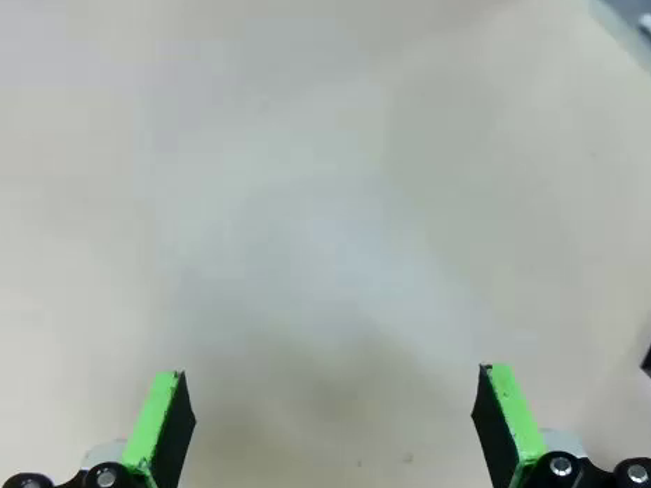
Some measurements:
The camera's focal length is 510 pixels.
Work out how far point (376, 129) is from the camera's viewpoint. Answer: ~26.6 cm
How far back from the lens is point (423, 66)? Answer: ~27.6 cm
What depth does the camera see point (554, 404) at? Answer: ~26.7 cm
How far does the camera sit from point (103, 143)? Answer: ~24.2 cm
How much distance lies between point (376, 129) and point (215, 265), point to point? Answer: ~10.9 cm
